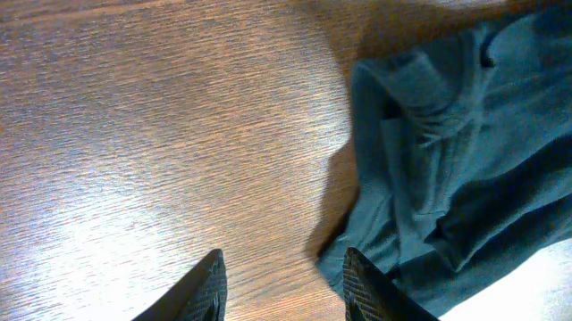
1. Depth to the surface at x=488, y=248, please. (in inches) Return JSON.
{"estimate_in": 7.0}
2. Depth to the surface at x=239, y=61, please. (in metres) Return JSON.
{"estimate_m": 0.115}
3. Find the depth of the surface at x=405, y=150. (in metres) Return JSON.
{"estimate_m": 0.139}
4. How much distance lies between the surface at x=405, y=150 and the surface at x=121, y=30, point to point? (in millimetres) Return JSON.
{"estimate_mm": 128}
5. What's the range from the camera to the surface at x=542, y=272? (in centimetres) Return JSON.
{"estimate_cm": 24.4}
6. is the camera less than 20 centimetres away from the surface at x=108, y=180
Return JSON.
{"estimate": true}
